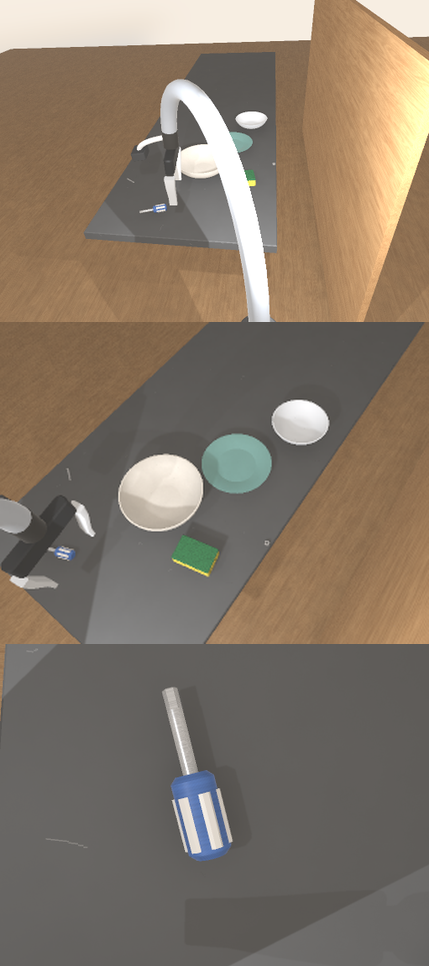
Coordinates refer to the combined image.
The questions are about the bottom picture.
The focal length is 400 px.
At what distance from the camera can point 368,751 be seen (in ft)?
0.677

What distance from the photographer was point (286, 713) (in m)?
0.203

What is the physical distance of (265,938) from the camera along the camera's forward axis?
21.1 cm

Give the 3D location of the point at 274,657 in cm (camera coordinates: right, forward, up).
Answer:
(3.0, 20.0, 7.4)

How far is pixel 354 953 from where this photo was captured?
214mm

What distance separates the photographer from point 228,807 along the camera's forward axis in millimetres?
205

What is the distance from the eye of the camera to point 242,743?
0.666ft

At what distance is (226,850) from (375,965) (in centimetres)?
10.7

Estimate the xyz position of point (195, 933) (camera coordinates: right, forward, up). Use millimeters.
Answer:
(-10, 210, -69)

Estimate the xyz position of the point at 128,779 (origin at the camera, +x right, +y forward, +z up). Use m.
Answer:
(-0.044, 0.202, 0.013)

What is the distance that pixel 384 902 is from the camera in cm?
21.3

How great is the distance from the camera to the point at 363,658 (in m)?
0.203

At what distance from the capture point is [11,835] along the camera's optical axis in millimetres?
201
